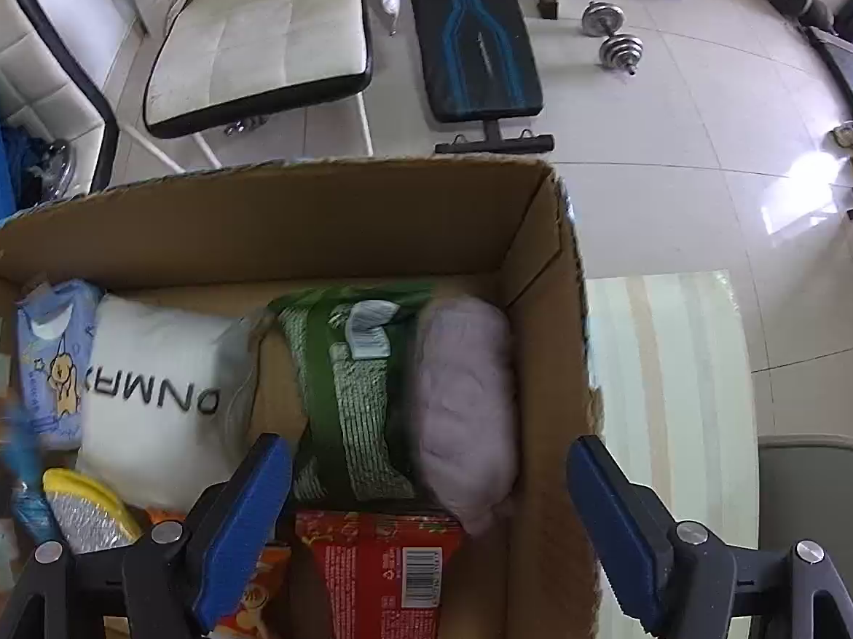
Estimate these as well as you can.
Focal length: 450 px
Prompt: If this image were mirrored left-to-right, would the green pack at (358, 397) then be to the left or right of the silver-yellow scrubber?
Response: left

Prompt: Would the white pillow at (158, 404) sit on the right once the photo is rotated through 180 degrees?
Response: yes

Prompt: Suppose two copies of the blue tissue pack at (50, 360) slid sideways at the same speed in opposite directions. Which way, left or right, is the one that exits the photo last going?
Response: right

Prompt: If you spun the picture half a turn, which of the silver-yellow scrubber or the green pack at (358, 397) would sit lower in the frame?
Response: the green pack

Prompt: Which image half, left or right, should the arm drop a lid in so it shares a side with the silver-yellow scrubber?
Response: left

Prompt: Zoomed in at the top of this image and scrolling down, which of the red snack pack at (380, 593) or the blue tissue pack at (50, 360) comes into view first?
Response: the blue tissue pack

